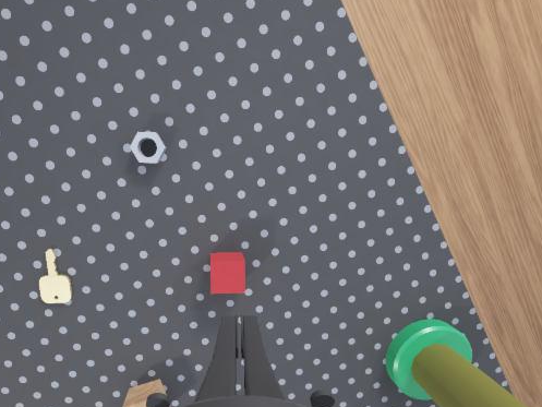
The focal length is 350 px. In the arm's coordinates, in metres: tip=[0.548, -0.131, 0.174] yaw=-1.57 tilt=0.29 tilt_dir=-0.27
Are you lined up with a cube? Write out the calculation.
Cube: pixel (227, 273)
Spot straight below the gripper: (219, 223)
Offset right in the image ≈ 0.005 m
Offset up in the image ≈ -0.041 m
Image right, in the arm's axes = (cos(yaw), sin(yaw)) = (cos(-1.57), sin(-1.57)) = (0.001, -1.000)
Image up, in the arm's axes = (-sin(yaw), cos(yaw)) = (1.000, 0.001)
Move = offset right × image right + offset up × image up = 0.005 × (0.001, -1.000) + (-0.041) × (1.000, 0.001) = (-0.041, -0.005) m
Target = tip + move = (0.548, -0.131) + (-0.041, -0.005) = (0.507, -0.136) m
Length of the move = √((-0.041)² + (-0.005)²) = 0.041 m
Lined up (within 0.02 m)? 0.041 ≥ 0.02, so no
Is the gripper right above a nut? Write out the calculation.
Nut: pixel (137, 143)
Spot straight below the gripper: (219, 223)
Offset right in the image ≈ -0.069 m
Offset up in the image ≈ 0.074 m
Image right, in the arm's axes = (cos(yaw), sin(yaw)) = (cos(-1.57), sin(-1.57)) = (0.001, -1.000)
Image up, in the arm's axes = (-sin(yaw), cos(yaw)) = (1.000, 0.001)
Move = offset right × image right + offset up × image up = -0.069 × (0.001, -1.000) + 0.074 × (1.000, 0.001) = (0.074, 0.069) m
Target = tip + move = (0.548, -0.131) + (0.074, 0.069) = (0.622, -0.062) m
Length of the move = √(0.074² + 0.069²) = 0.101 m
Lined up (within 0.02 m)? 0.101 ≥ 0.02, so no
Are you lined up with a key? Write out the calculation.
Key: pixel (55, 283)
Spot straight below the gripper: (219, 223)
Offset right in the image ≈ -0.158 m
Offset up in the image ≈ -0.053 m
Image right, in the arm's axes = (cos(yaw), sin(yaw)) = (cos(-1.57), sin(-1.57)) = (0.001, -1.000)
Image up, in the arm's axes = (-sin(yaw), cos(yaw)) = (1.000, 0.001)
Move = offset right × image right + offset up × image up = -0.158 × (0.001, -1.000) + (-0.053) × (1.000, 0.001) = (-0.053, 0.158) m
Target = tip + move = (0.548, -0.131) + (-0.053, 0.158) = (0.495, 0.027) m
Length of the move = √((-0.053)² + 0.158²) = 0.167 m
Lined up (within 0.02 m)? 0.167 ≥ 0.02, so no
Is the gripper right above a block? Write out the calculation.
Block: pixel (137, 404)
Spot straight below the gripper: (219, 223)
Offset right in the image ≈ -0.085 m
Offset up in the image ≈ -0.170 m
Image right, in the arm's axes = (cos(yaw), sin(yaw)) = (cos(-1.57), sin(-1.57)) = (0.001, -1.000)
Image up, in the arm's axes = (-sin(yaw), cos(yaw)) = (1.000, 0.001)
Move = offset right × image right + offset up × image up = -0.085 × (0.001, -1.000) + (-0.170) × (1.000, 0.001) = (-0.170, 0.085) m
Target = tip + move = (0.548, -0.131) + (-0.170, 0.085) = (0.378, -0.046) m
Length of the move = √((-0.170)² + 0.085²) = 0.190 m
Lined up (within 0.02 m)? 0.190 ≥ 0.02, so no
